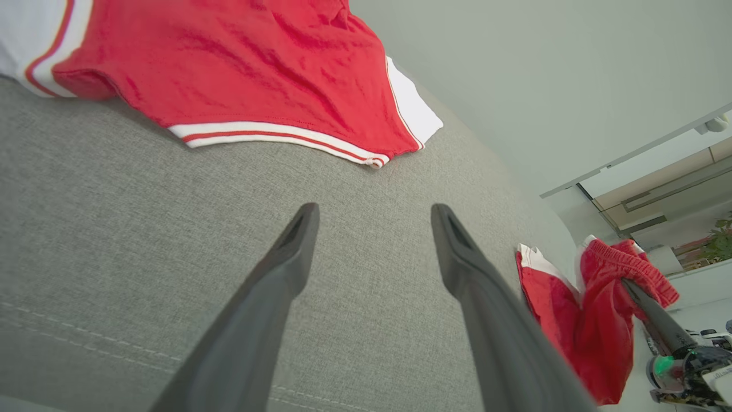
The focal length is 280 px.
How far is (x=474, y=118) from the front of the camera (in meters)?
0.782

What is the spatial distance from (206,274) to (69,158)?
0.278 ft

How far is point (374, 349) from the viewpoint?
19.7 cm

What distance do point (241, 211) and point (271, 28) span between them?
149 millimetres

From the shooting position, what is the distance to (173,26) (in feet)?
0.547

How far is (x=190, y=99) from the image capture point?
0.162 meters

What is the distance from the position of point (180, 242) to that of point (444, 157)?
289 mm

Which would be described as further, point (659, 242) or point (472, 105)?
point (659, 242)

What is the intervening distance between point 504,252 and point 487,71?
522 millimetres

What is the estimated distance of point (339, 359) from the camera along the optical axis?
183 millimetres

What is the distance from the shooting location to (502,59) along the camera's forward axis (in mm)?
655

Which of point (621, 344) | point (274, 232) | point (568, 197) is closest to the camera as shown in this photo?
point (274, 232)

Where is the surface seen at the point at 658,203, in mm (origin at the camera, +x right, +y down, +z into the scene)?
(3104, 53, 2836)

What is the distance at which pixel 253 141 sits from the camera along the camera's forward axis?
185mm

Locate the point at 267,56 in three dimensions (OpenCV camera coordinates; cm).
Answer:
(-7.2, -10.5, 20.6)

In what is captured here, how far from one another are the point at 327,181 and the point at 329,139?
0.036 metres

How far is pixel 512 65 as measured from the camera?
0.659 meters

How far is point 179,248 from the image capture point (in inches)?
5.77

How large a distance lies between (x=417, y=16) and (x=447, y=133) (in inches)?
15.11

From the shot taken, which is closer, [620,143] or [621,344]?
[621,344]

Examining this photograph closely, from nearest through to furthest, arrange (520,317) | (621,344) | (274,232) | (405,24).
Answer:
(520,317)
(274,232)
(621,344)
(405,24)

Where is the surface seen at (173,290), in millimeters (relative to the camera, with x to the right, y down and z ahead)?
(-98, 47, 141)

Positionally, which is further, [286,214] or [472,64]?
[472,64]
